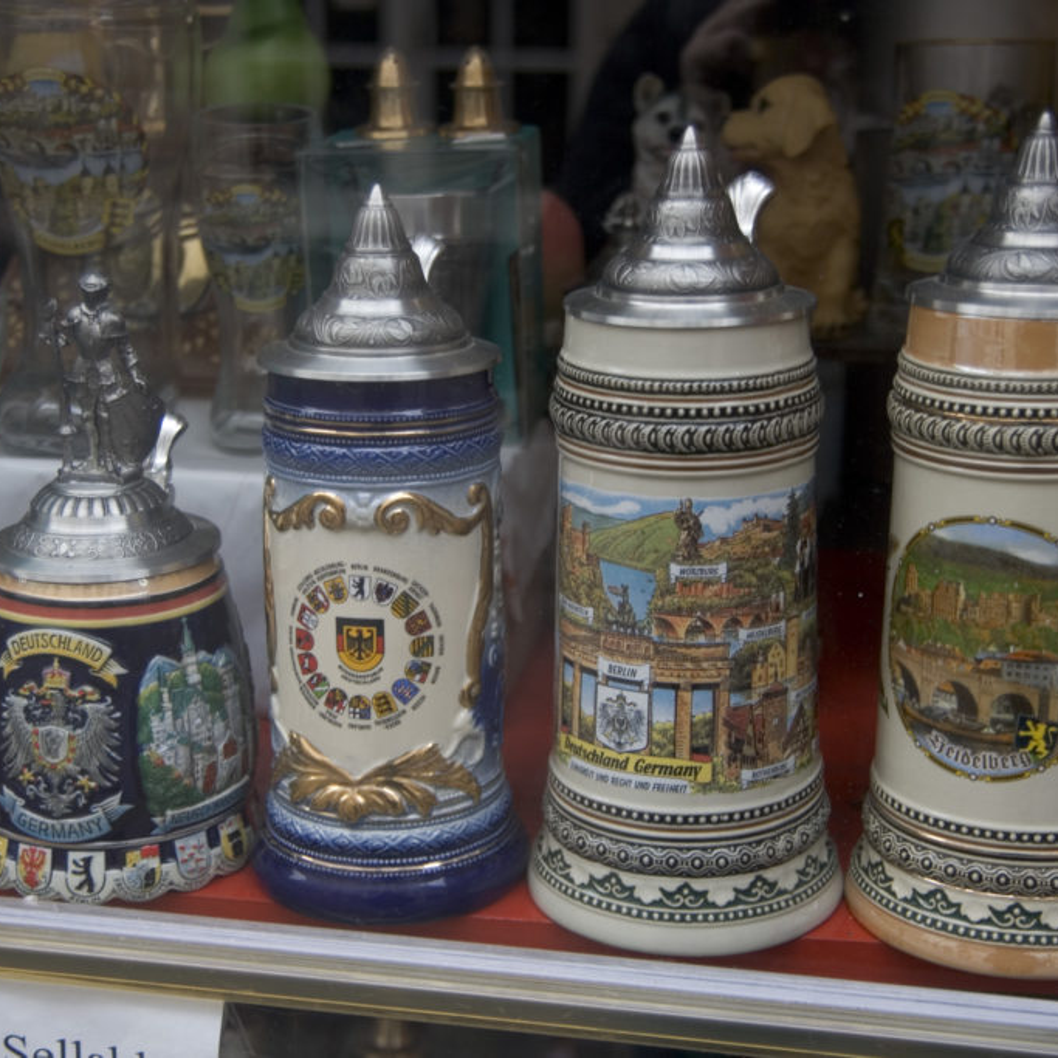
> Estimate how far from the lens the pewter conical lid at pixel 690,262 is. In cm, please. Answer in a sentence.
The z-distance from the camera to the pewter conical lid at pixel 690,262 is 74.6 centimeters.
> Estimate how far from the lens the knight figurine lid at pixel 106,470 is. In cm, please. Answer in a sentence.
The z-distance from the camera to the knight figurine lid at pixel 106,470 is 79.8 centimeters.
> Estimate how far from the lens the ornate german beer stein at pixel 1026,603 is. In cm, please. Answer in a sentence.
The z-distance from the camera to the ornate german beer stein at pixel 1026,603 is 74.6 centimeters.
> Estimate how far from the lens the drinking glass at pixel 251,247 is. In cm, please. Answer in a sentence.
The z-distance from the camera to the drinking glass at pixel 251,247 is 93.6 centimeters.
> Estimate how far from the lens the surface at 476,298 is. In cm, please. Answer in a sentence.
The z-distance from the camera to the surface at 476,298 is 92.8 centimeters.
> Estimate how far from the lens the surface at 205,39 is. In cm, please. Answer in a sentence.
The z-distance from the camera to the surface at 205,39 is 95.8 centimeters.
